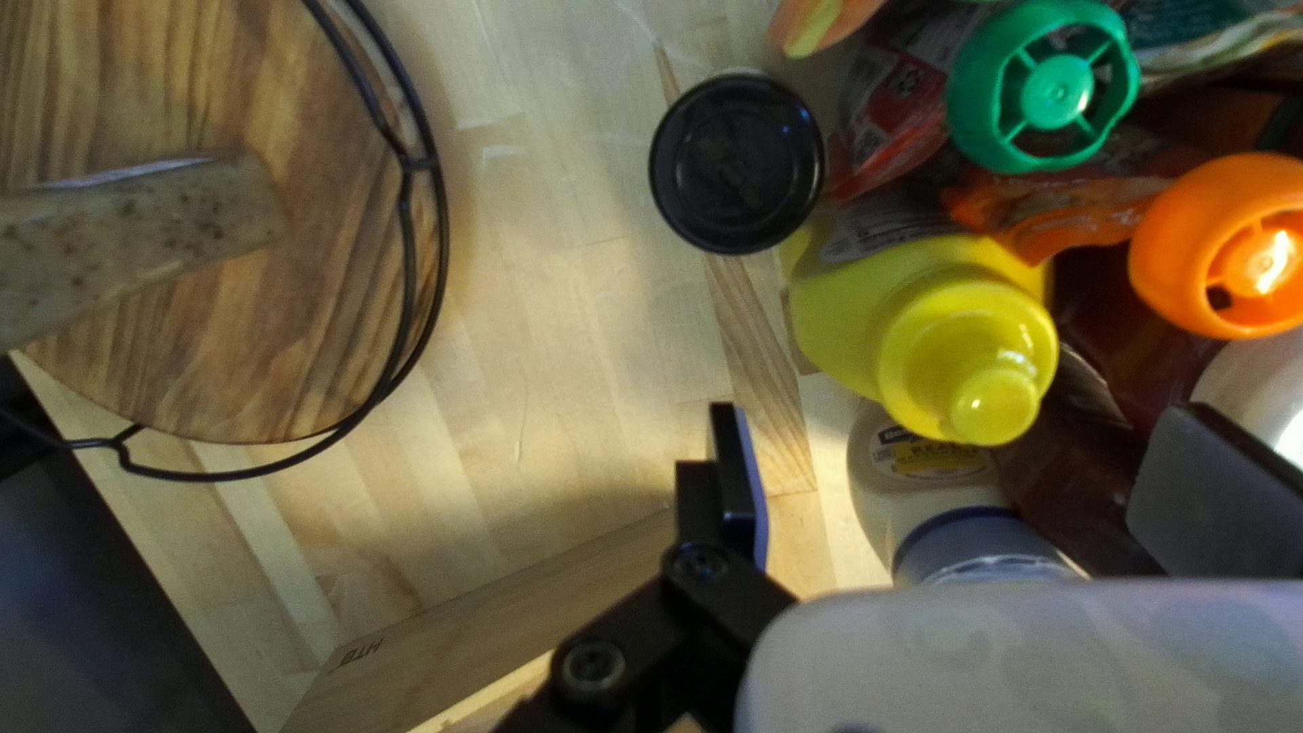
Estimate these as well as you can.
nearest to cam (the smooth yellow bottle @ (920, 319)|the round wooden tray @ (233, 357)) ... smooth yellow bottle
